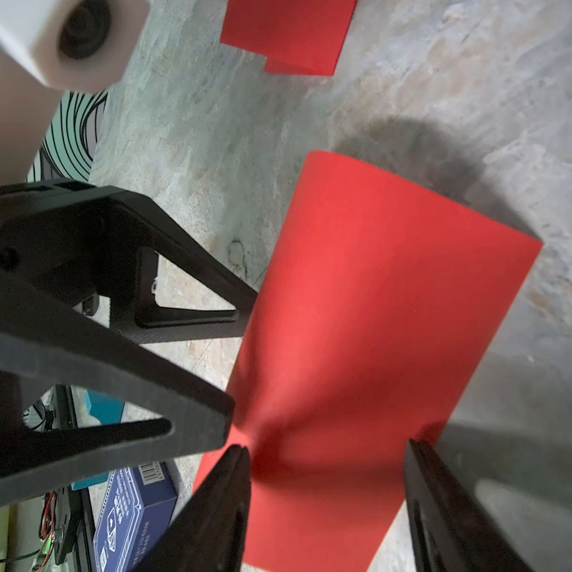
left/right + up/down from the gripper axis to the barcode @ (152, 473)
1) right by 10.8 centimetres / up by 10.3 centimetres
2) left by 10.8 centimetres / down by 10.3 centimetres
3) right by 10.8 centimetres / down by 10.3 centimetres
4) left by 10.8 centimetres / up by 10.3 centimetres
2
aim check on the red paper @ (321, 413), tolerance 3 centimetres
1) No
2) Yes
2
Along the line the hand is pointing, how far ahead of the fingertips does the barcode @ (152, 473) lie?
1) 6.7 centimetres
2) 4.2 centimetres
1
